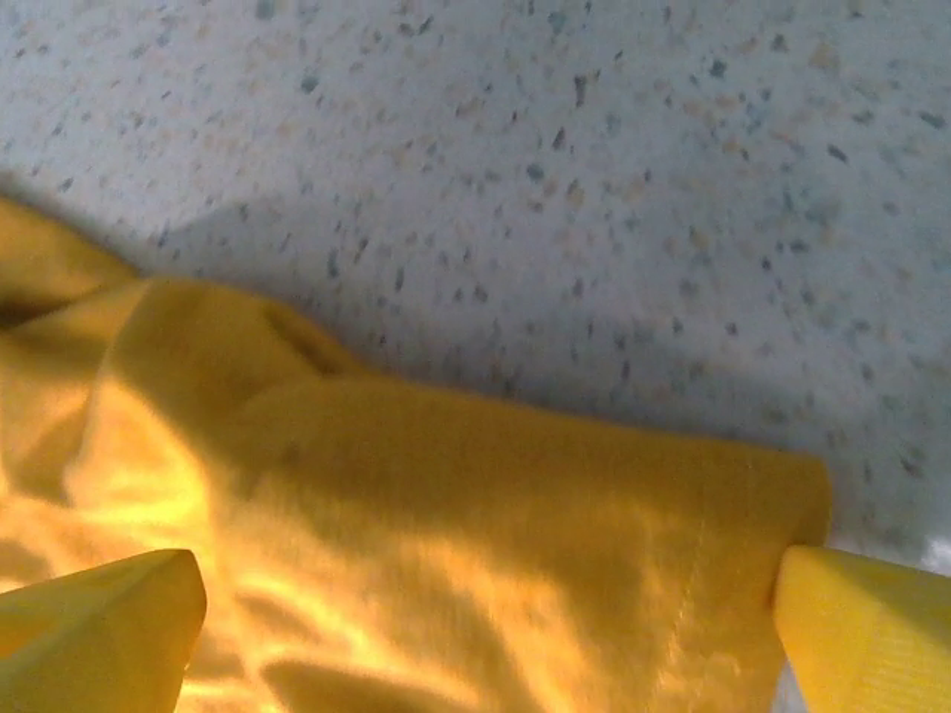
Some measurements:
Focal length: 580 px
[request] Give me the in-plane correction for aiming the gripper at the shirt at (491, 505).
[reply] Shift 1 mm right and 6 mm up.
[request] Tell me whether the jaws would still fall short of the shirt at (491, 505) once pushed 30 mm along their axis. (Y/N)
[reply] N
